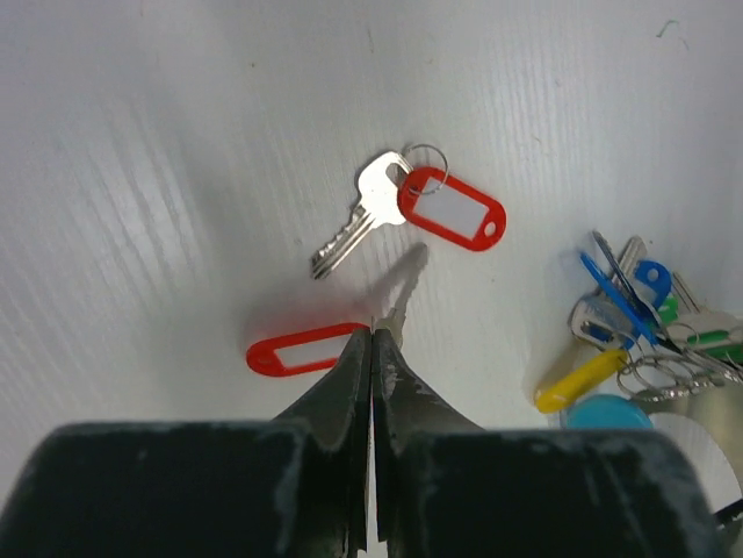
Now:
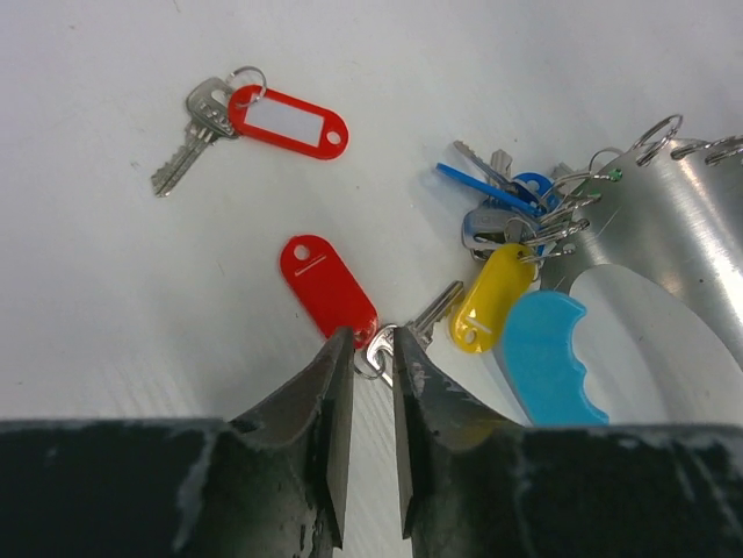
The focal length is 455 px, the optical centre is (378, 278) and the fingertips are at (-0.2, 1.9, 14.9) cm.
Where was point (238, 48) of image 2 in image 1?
[423, 111]
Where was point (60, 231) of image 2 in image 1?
[222, 307]
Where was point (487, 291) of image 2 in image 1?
[578, 377]
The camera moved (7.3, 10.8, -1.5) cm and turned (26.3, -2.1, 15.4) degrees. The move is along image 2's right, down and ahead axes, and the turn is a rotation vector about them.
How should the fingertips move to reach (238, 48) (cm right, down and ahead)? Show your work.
Same point in image 1: (423, 111)
Lens distortion: small
Corrected for the turn = (423, 111) rotated by (-26.3, 2.1, -15.4) degrees = (421, 317)
Disparity in y = 317 − 48 = 269 px
Pixels from centre = 317 − 278 = 39 px
Depth = (focal length × move down − pixels from centre × move ahead) ÷ disparity = (455 × 10.8 − 39 × (-1.5)) ÷ 269 = (4914 − (-58.5)) ÷ 269 = 4972.5 ÷ 269 = 18.5 cm
Right of the camera = (x − centre x) × depth ÷ focal length = (238 − 378) × 18.5 ÷ 455 = -5.7 cm
Down from the camera = (y − centre y) × depth ÷ focal length = (48 − 278) × 18.5 ÷ 455 = -9.4 cm
From the fingertips = (right, down, depth) − fingertips = (-5.7, -9.4, 18.5) − (-0.2, 1.9, 14.9) = (-5.5, -11.3, 3.6) cm
Between the fingers? no
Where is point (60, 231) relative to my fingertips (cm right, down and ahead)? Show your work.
Same point in image 1: (222, 307)
Lens distortion: small
Corrected for the turn = (222, 307) rotated by (-26.3, 2.1, -15.4) degrees = (262, 584)
Disparity in y = 584 − 231 = 353 px
Pixels from centre = 584 − 278 = 306 px
Depth = (focal length × move down − pixels from centre × move ahead) ÷ disparity = (455 × 10.8 − 306 × (-1.5)) ÷ 353 = (4914 − (-459)) ÷ 353 = 5373 ÷ 353 = 15.2 cm
Right of the camera ≈ -10.8 cm
Down from the camera ≈ -1.6 cm
From the fingertips = (right, down, depth) − fingertips = (-10.8, -1.6, 15.2) − (-0.2, 1.9, 14.9) = (-10.6, -3.5, 0.3) cm
Between the fingers? no
